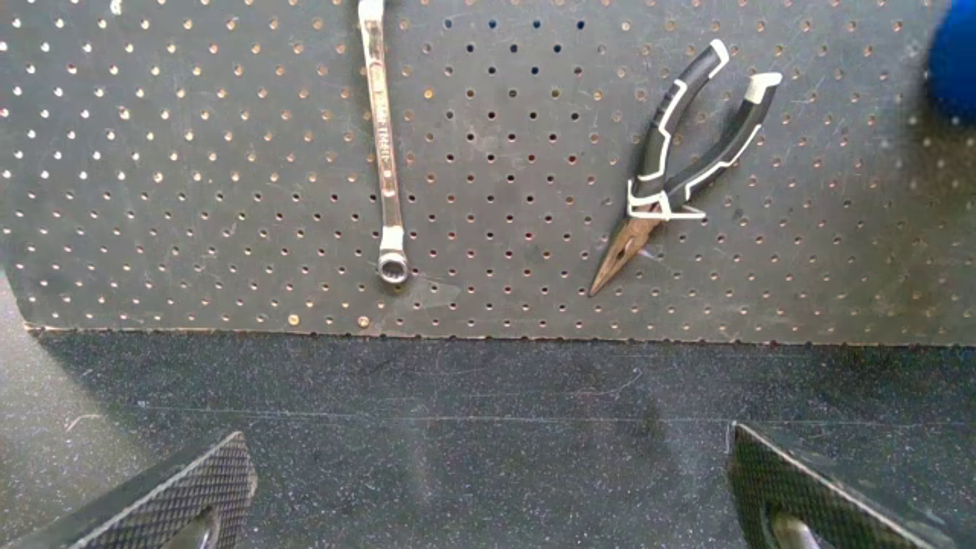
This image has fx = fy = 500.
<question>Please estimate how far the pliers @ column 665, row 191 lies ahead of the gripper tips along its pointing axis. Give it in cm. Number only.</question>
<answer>23.6</answer>
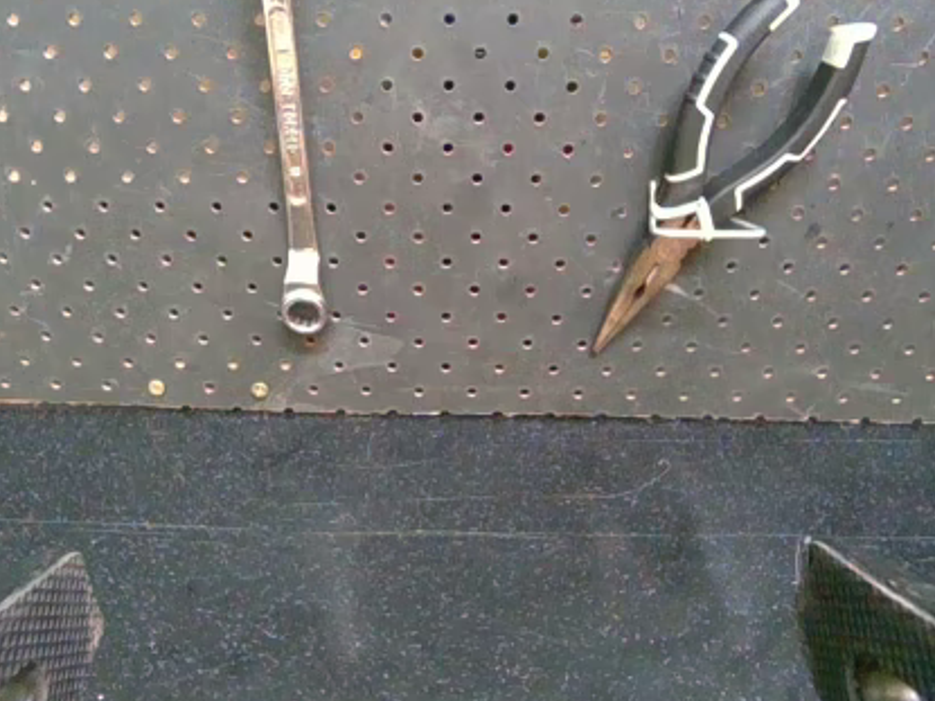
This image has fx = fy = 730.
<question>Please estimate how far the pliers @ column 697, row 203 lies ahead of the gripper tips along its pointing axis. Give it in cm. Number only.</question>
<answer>23.1</answer>
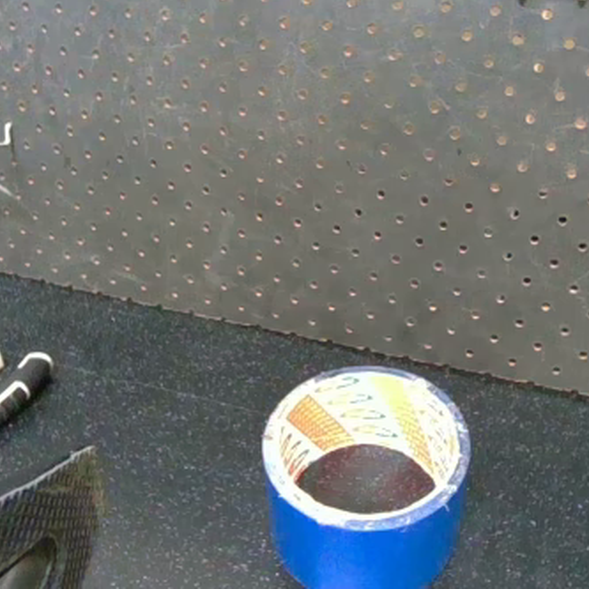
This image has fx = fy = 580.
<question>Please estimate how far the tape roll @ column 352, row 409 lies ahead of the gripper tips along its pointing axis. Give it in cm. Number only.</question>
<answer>13.8</answer>
